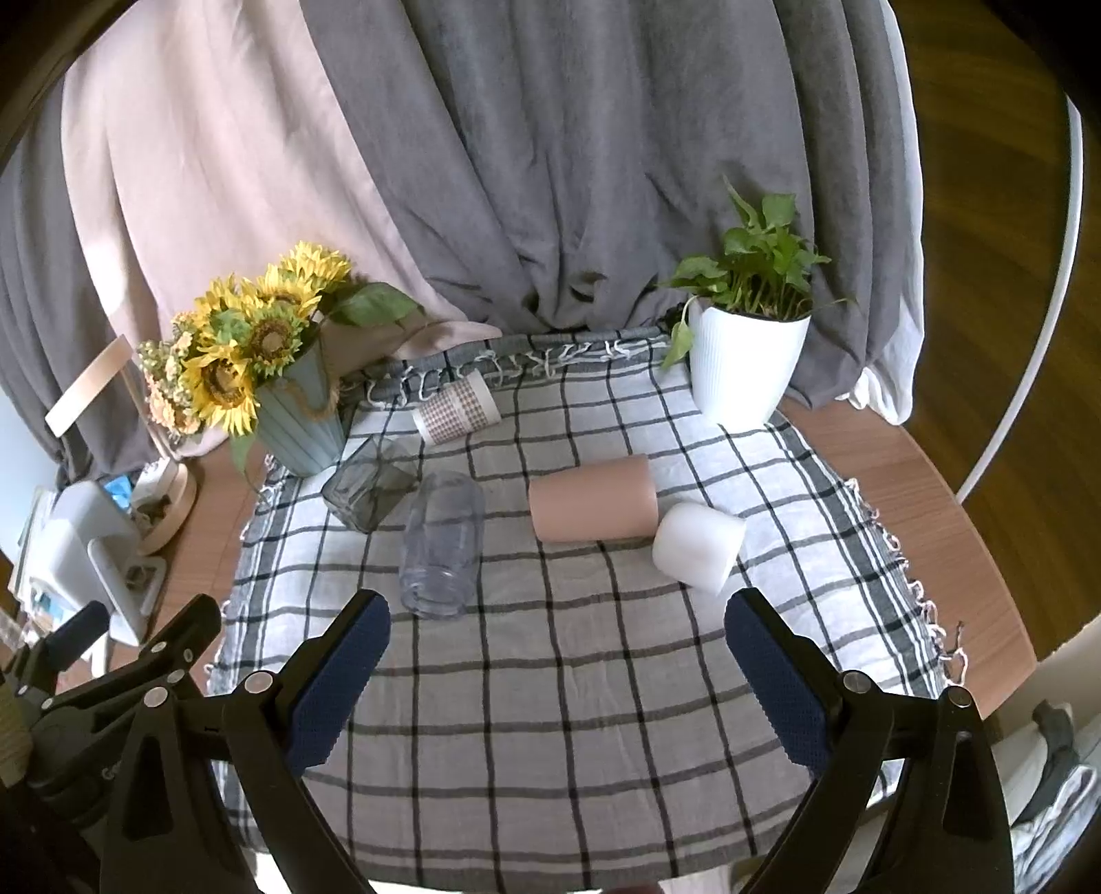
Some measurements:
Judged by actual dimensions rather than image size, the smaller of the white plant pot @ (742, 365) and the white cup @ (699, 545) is the white cup.
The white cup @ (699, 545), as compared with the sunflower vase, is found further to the right in the image.
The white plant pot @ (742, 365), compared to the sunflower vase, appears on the right side in the image.
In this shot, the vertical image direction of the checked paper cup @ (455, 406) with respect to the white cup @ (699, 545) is up.
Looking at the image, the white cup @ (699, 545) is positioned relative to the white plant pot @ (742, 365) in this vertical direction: down.
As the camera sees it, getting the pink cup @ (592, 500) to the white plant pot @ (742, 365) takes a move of 16.7 cm to the right, 13.7 cm up and 5.4 cm forward.
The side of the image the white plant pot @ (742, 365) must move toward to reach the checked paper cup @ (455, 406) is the left.
